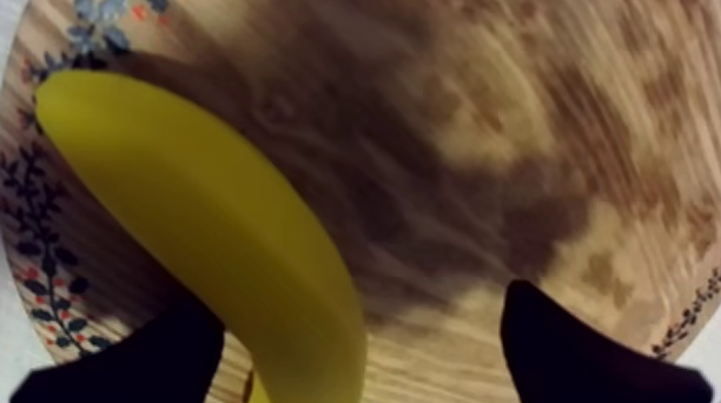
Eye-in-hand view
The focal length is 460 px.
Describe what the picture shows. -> A yellow banana lies on a round, wood-grained surface with a leafy floral border, with two dark gripper fingers at the bottom of the view.
Estimate the distance between the camera and the wooden board near (501, 129). [cm] Answer in JSON. -> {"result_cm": 12.0}
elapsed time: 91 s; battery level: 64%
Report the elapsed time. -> The elapsed time is 91 s.
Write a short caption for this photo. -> Gripper above a yellow banana
Hey, which is nearer the camera, the point at (249, 205) or the point at (623, 134)? Answer in JSON. -> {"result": "point at (249, 205)"}
Does the banana near (205, 235) fall at a range of less than 14 centimeters from the camera? Answer in JSON. -> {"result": true}
How far is the wooden board near (501, 129) from the banana near (205, 235)? [cm] Answer in JSON. -> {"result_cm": 8.2}
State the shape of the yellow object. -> Long and curved
